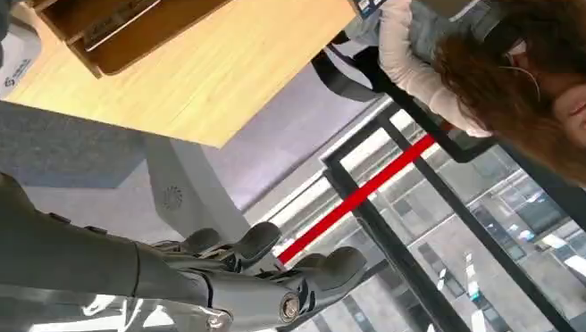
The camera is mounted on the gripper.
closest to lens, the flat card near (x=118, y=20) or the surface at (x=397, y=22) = The flat card near (x=118, y=20)
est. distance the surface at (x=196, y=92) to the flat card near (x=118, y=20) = 1.1 ft
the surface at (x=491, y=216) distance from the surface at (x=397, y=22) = 7.6 ft
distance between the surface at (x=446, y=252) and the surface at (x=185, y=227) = 7.3 ft
